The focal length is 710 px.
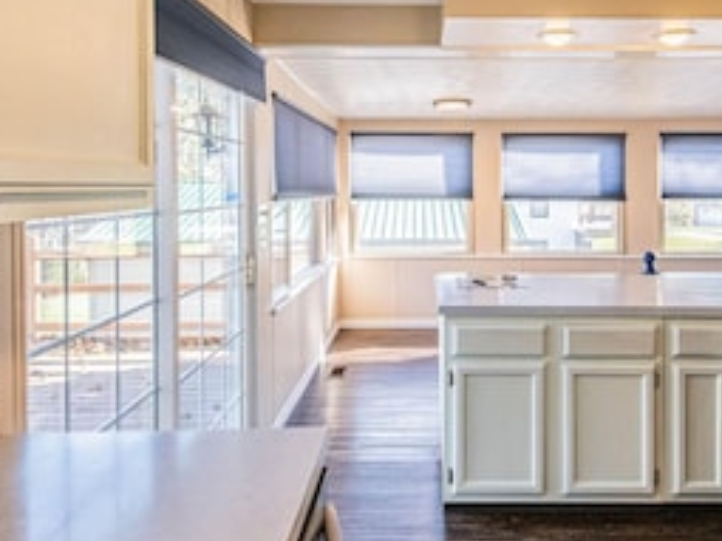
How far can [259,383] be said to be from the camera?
3.78 m

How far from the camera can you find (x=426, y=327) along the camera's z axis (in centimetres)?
701

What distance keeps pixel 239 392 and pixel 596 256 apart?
13.9 feet

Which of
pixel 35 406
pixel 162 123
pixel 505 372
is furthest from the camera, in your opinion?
pixel 505 372

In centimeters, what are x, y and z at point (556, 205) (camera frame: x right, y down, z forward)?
(195, -67, 684)

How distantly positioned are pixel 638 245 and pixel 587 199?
0.65 meters

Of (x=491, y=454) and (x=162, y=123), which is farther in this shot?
(x=491, y=454)

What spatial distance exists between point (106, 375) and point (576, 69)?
325 centimetres

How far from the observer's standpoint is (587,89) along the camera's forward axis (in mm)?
5037

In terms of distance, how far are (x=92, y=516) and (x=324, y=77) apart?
391 centimetres

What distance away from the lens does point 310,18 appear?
11.4ft

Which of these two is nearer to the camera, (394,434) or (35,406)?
(35,406)

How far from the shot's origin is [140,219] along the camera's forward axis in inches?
94.4

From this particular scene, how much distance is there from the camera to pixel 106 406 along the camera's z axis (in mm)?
2233

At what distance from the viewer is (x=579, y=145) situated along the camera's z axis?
661 centimetres

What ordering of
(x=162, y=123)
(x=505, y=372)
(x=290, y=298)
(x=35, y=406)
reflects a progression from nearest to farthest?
1. (x=35, y=406)
2. (x=162, y=123)
3. (x=505, y=372)
4. (x=290, y=298)

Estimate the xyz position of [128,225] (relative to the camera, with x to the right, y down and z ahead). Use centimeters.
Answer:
(-71, -16, 231)

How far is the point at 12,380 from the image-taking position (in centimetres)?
163

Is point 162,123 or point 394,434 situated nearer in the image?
point 162,123

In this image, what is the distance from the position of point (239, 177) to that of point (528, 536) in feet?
6.78

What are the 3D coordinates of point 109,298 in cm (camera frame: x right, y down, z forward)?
(-72, 6, 221)

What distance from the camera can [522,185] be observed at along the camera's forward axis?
674 centimetres

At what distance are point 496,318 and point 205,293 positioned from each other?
121 centimetres
